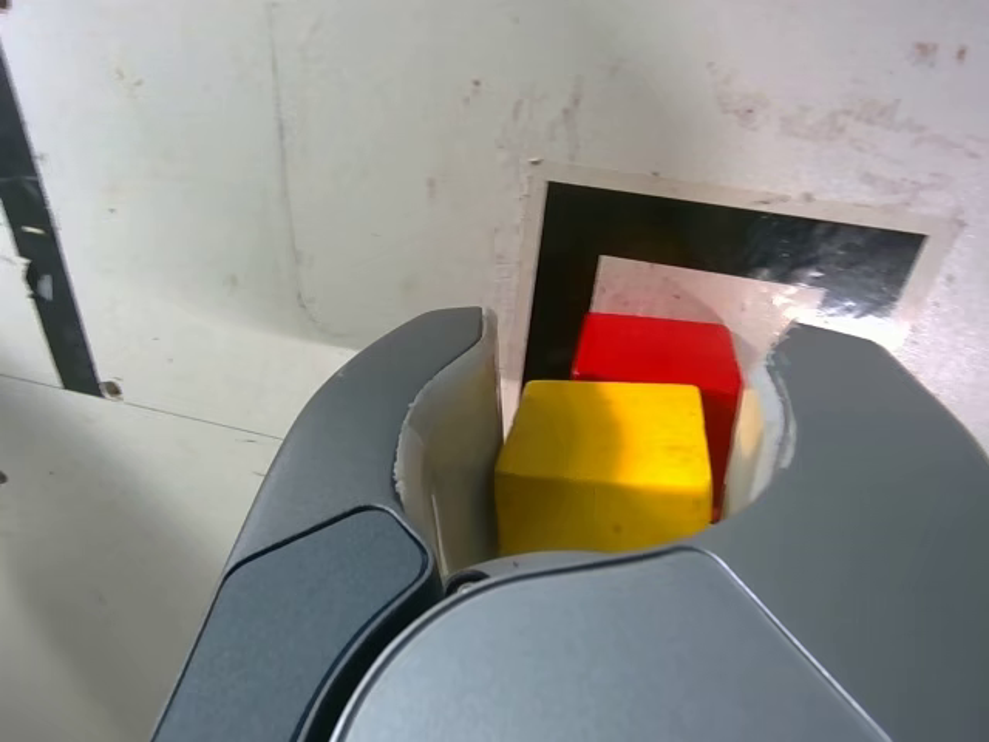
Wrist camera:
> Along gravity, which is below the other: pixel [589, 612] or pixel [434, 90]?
pixel [434, 90]
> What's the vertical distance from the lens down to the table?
0.168 metres
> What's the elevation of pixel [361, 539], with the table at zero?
0.121 metres
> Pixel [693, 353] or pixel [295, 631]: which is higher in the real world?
pixel [295, 631]
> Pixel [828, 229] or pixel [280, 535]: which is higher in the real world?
pixel [280, 535]
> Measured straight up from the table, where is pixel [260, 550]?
0.124 metres
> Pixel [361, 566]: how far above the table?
0.125 metres
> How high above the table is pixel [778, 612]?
0.126 metres
